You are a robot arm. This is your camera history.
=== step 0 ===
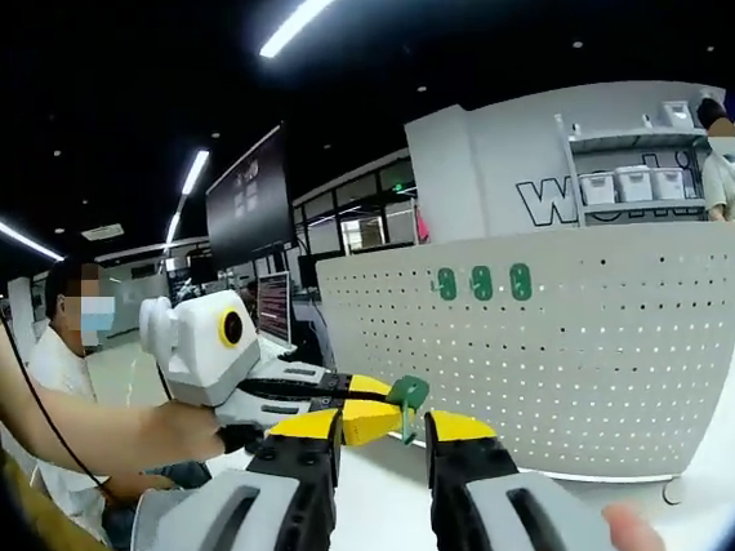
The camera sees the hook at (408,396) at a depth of 0.16 m.
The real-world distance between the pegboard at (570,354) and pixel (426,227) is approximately 2.78 m.
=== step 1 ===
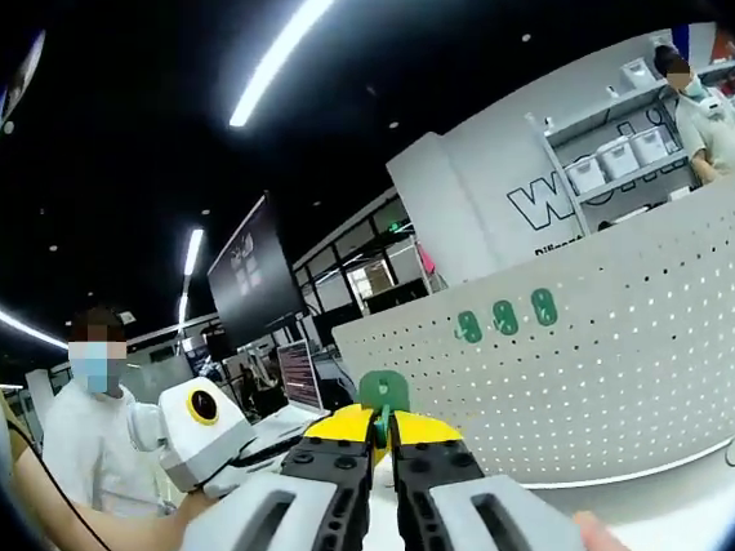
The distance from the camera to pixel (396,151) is 3.04 m.
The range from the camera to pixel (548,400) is 0.26 m.
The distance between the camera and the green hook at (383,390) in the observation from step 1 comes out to 0.13 m.
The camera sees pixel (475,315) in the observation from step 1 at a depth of 0.32 m.
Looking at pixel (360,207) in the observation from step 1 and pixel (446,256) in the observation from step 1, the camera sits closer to pixel (446,256) in the observation from step 1.
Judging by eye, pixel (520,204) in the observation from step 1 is 2.36 m from the camera.
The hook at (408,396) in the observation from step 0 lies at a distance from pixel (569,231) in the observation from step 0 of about 0.24 m.
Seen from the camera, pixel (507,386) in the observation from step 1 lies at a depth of 0.30 m.
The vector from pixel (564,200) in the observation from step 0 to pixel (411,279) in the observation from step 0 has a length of 2.56 m.
